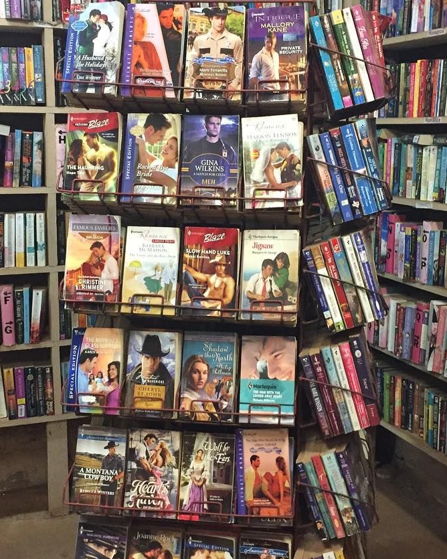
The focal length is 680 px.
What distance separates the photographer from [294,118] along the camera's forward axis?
156cm

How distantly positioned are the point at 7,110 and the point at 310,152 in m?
1.43

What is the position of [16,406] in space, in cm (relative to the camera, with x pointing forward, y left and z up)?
(278, 84, -51)

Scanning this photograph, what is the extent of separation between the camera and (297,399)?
1673 millimetres

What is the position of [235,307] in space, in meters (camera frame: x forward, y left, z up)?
(1.59, -0.03, -0.07)

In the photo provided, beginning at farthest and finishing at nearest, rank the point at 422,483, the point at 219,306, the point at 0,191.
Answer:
1. the point at 422,483
2. the point at 0,191
3. the point at 219,306

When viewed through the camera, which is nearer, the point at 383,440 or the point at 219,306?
the point at 219,306

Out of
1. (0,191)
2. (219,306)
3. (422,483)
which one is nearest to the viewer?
(219,306)

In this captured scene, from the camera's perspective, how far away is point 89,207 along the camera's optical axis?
1698 mm

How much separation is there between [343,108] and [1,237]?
1574mm

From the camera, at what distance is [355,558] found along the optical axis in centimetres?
180

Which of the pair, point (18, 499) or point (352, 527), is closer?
point (352, 527)

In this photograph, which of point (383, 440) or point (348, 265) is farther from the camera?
point (383, 440)

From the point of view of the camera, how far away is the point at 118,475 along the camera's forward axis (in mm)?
1647

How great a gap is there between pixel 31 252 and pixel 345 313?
152 cm

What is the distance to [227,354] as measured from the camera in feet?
5.36

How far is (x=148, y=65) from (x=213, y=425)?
917 millimetres

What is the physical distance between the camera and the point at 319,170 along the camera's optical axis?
5.29ft

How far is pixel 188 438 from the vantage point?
5.43 ft

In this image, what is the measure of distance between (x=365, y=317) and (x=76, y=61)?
92 centimetres

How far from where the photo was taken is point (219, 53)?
1588 mm

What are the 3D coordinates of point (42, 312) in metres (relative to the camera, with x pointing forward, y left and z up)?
(2.79, 0.74, -0.14)

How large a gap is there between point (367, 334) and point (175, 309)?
1.61 meters
